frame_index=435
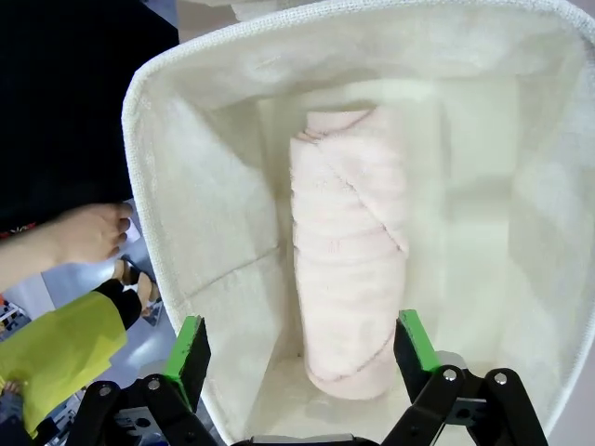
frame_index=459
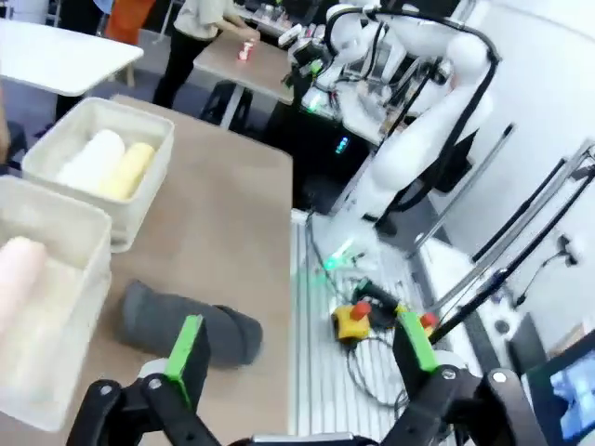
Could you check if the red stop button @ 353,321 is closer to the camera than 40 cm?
No.
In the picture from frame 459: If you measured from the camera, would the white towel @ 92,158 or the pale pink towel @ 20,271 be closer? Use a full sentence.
Out of the white towel @ 92,158 and the pale pink towel @ 20,271, closest to the camera is the pale pink towel.
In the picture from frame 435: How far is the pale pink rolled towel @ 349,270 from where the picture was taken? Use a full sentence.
From the lens, the pale pink rolled towel @ 349,270 is about 20.4 cm away.
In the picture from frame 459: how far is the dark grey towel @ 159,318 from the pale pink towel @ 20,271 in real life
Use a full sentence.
The distance from the pale pink towel @ 20,271 to the dark grey towel @ 159,318 is 21.8 cm.
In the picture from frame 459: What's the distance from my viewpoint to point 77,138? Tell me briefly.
Point 77,138 appears at a camera distance of 59.1 cm.
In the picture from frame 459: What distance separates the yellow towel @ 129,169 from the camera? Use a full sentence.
From where the picture was taken, the yellow towel @ 129,169 is about 56.0 cm away.
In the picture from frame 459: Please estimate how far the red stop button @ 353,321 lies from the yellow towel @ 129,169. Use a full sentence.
The Euclidean distance from the red stop button @ 353,321 to the yellow towel @ 129,169 measures 59.8 cm.
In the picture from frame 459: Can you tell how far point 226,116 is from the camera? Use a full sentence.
From where the picture was taken, point 226,116 is about 195.6 cm away.
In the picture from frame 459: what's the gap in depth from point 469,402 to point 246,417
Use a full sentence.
Taking point 469,402 as the reference, point 246,417 is farther away by 34.5 cm.
